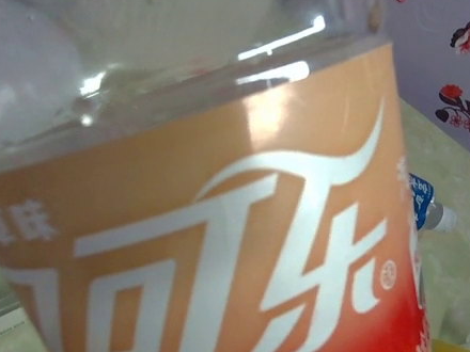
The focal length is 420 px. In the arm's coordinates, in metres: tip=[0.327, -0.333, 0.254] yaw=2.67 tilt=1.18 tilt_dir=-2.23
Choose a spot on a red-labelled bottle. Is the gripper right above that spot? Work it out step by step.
Red-labelled bottle: pixel (218, 264)
Going straight down, the gripper lands at: (285, 329)
Gap right in the image ≈ -0.027 m
Gap up in the image ≈ -0.008 m, ignoring height (the point only appears above the landing spot because of the viewpoint)
Image right, in the arm's axes = (cos(yaw), sin(yaw)) = (cos(2.67), sin(2.67)) = (-0.891, 0.454)
Image up, in the arm's axes = (-sin(yaw), cos(yaw)) = (-0.454, -0.891)
Move = gap right × image right + gap up × image up = -0.027 × (-0.891, 0.454) + (-0.008) × (-0.454, -0.891) = (0.028, -0.005) m
Target = tip + move = (0.327, -0.333) + (0.028, -0.005) = (0.355, -0.338) m
Distance to move = √(0.028² + (-0.005)²) = 0.028 m
Lined up (within 0.02 m)? 0.028 ≥ 0.02, so no
